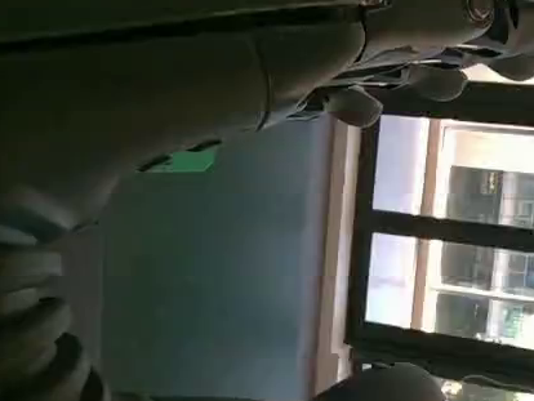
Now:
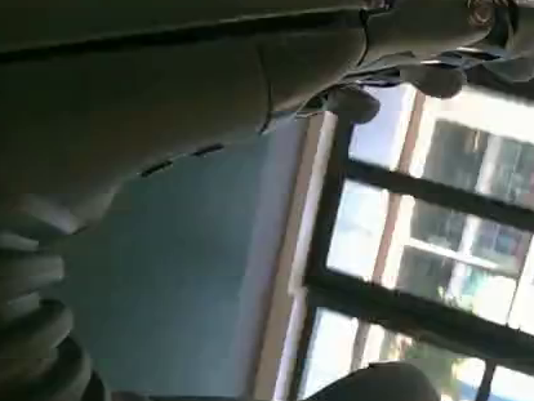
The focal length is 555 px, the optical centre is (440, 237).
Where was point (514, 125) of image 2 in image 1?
[526, 162]
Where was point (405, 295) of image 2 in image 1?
[445, 339]
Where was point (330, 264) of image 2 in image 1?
[369, 319]
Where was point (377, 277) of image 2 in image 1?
[415, 326]
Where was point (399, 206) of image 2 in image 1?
[427, 254]
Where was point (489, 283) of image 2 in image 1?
[527, 320]
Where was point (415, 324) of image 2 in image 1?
[458, 367]
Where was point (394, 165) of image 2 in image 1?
[416, 212]
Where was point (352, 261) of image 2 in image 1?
[389, 313]
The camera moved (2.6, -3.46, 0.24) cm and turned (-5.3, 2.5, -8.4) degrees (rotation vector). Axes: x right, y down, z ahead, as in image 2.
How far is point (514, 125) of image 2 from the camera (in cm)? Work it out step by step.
In image 1: (526, 162)
Lens distortion: small
Without the rotation = (526, 162) rotated by (5.3, -2.5, 8.4) degrees = (516, 122)
Shift in y = 122 - 125 = -3 px, too small to triangulate
Depth ≈ 221.3 cm
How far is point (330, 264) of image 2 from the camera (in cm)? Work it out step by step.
In image 1: (369, 319)
Lens distortion: small
Without the rotation = (369, 319) rotated by (5.3, -2.5, 8.4) degrees = (338, 255)
Shift in y = 255 - 264 = -9 px, too small to triangulate
Depth ≈ 250.6 cm
